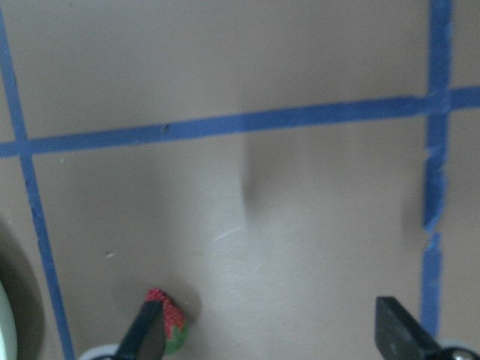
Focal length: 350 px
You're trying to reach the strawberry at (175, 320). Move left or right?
left
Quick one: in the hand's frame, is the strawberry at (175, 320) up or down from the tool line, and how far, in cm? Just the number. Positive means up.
-2.7
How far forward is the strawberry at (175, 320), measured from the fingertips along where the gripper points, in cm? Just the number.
3.8
